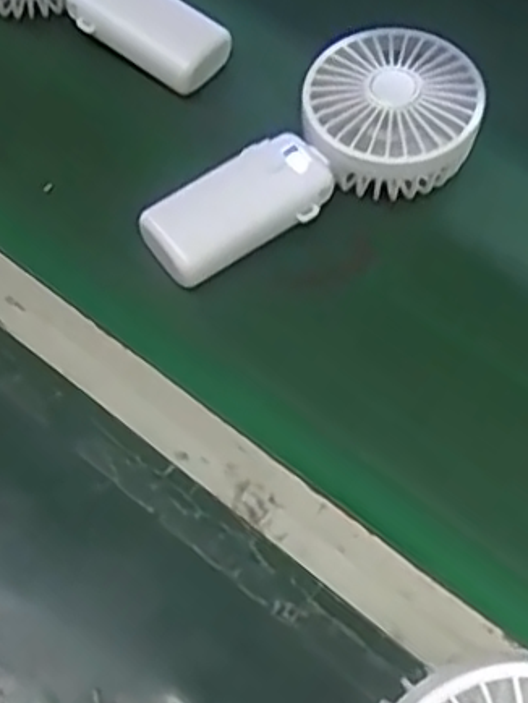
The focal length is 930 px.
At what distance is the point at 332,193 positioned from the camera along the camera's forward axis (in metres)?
0.468

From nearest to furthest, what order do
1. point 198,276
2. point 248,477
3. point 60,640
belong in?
point 60,640
point 248,477
point 198,276

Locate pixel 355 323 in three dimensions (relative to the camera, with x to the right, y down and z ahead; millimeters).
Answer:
(45, -14, 469)

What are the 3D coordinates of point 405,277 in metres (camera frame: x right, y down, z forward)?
(0.070, -0.037, 0.471)

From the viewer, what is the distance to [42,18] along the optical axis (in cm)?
54.9

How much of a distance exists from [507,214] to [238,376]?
0.161 m

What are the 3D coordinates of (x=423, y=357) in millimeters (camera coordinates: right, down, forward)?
(78, 3, 466)

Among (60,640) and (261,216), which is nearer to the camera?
(60,640)

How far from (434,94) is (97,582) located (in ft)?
0.939

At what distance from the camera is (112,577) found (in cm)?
37.1

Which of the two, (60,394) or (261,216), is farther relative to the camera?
(261,216)

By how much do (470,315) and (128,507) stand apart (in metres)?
0.198

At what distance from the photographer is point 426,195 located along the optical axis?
485 millimetres

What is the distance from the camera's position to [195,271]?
1.454 ft

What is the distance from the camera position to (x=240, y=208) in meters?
0.451

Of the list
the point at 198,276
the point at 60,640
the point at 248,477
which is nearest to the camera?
the point at 60,640

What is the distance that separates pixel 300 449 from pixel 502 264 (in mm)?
137

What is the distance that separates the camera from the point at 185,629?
36.6 cm

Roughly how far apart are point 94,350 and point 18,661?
145 mm

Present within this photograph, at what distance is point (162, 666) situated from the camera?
0.358 meters

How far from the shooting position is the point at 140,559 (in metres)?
0.375

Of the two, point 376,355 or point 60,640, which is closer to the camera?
point 60,640

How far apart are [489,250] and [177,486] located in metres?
0.207
